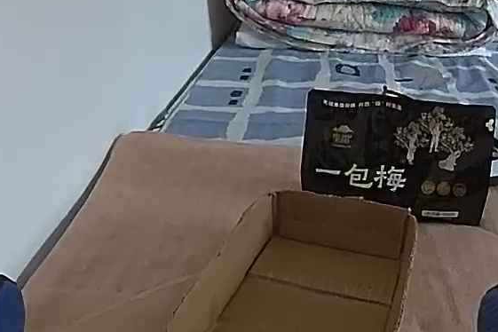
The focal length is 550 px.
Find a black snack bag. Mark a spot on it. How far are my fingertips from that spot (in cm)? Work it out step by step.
Where the fingertips would meet: at (245, 268), depth ~ 13.1 cm
Black snack bag: at (419, 156), depth ~ 64.1 cm
Forward = object depth - fingertip depth = 64.1 - 13.1 = 51.0 cm
Right of the fingertips ~ 21.0 cm
Down from the fingertips ~ 0.3 cm
Distance = sqrt(forward**2 + right**2 + down**2) = sqrt(51.0**2 + 21.0**2 + 0.3**2) = 55.2 cm
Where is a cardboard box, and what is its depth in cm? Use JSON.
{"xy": [286, 328], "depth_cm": 48.5}
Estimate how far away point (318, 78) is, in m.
1.201
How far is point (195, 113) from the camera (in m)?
1.030
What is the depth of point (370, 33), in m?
1.377
